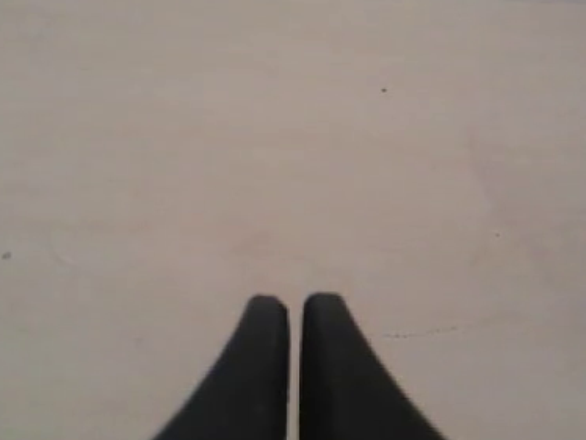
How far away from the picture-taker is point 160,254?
361 mm

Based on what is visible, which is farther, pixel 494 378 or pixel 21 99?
pixel 21 99

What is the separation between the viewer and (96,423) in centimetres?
29.1

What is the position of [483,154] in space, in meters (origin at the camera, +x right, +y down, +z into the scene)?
(0.110, -0.038, 0.442)

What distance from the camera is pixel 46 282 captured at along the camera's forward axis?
1.128 ft

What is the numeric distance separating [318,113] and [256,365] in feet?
1.251

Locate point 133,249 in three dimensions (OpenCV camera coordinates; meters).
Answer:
(-0.074, 0.014, 0.363)

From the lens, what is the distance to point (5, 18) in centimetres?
53.9

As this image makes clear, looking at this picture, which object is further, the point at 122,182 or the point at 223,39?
the point at 223,39

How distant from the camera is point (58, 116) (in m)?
0.446

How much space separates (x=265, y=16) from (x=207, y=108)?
0.140 metres

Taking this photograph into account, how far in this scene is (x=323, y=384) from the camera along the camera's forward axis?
9.1 centimetres

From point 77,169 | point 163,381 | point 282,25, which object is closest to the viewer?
point 163,381

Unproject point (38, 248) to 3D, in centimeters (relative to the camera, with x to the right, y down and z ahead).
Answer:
(-11.7, 1.3, 36.0)

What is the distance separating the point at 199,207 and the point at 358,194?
0.272 feet

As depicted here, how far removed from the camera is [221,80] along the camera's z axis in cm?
48.9

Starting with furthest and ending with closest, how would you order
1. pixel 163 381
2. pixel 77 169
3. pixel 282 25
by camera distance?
pixel 282 25 > pixel 77 169 > pixel 163 381

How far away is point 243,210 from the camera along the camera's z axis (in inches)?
15.34

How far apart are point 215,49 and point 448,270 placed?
9.71 inches

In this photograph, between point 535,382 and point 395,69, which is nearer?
point 535,382

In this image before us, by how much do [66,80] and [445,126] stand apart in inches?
9.28

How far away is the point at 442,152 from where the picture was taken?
1.447ft

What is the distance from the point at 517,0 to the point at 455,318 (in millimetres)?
375
